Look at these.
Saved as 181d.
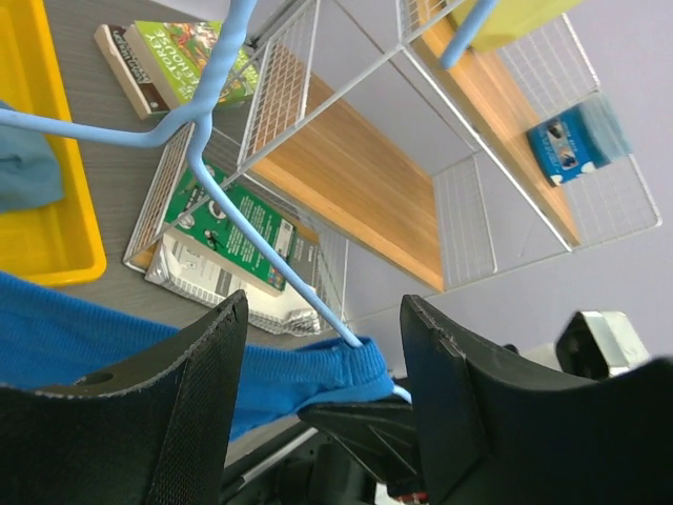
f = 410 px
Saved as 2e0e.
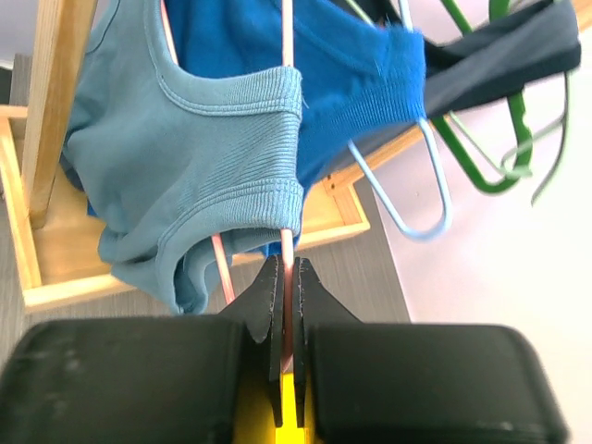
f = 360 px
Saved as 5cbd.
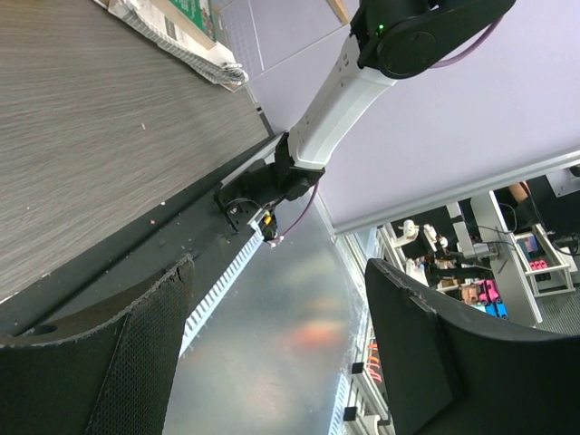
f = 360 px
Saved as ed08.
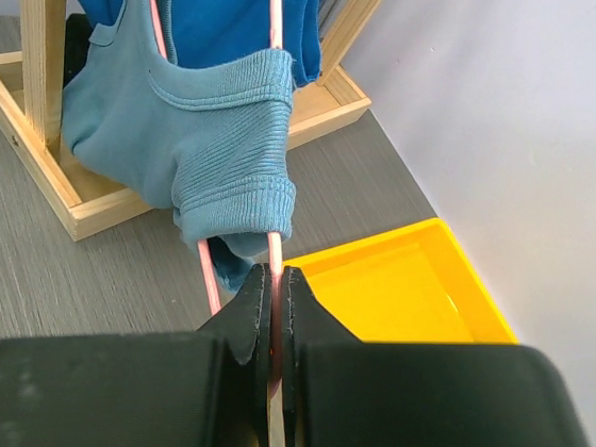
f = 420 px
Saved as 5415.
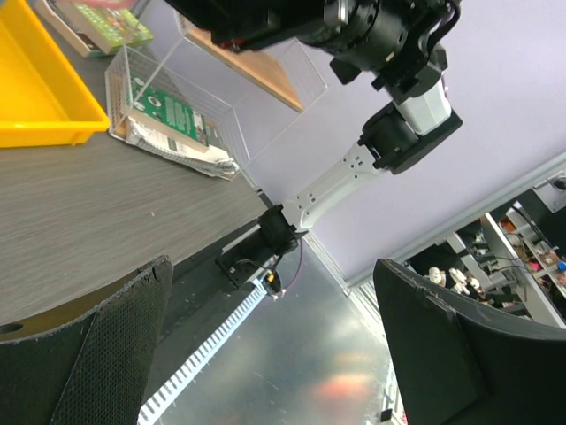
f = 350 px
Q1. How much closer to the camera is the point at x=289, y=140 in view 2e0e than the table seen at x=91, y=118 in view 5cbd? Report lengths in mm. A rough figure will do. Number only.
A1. 254

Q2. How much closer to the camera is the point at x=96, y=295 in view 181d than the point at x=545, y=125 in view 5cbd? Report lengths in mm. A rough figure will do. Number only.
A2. 280

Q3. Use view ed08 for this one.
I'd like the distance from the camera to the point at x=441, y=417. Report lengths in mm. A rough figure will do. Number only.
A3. 31

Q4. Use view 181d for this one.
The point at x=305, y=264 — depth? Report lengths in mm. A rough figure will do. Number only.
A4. 685

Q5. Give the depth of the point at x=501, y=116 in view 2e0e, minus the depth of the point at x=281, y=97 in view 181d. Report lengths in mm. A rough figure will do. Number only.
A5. 285

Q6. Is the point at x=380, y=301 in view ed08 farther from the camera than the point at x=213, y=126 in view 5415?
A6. nope

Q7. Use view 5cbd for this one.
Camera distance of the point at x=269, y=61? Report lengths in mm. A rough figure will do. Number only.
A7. 834

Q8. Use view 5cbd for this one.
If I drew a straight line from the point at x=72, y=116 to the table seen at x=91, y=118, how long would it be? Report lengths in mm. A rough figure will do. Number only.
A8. 23

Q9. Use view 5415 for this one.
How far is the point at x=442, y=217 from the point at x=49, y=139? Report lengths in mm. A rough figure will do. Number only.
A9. 838

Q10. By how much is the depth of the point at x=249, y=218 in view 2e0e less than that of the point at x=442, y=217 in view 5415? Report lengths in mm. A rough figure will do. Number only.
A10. 725

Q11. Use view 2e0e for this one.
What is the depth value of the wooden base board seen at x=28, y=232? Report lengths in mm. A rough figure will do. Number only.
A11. 377

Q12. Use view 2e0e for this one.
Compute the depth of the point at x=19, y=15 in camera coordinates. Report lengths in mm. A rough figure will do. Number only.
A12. 483

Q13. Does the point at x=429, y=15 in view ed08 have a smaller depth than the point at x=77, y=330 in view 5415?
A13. nope

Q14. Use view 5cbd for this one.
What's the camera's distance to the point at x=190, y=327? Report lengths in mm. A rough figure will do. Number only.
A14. 431

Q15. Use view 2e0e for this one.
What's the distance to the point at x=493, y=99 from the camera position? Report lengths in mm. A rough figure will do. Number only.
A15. 296

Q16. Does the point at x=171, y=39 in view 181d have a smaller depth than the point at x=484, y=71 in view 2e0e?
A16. nope

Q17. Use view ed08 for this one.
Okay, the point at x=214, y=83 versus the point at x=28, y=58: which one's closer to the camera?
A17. point at x=214, y=83

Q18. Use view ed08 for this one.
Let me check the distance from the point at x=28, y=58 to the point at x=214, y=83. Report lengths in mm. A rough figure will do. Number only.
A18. 326

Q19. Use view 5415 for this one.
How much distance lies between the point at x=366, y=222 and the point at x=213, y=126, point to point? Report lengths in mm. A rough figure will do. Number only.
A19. 488

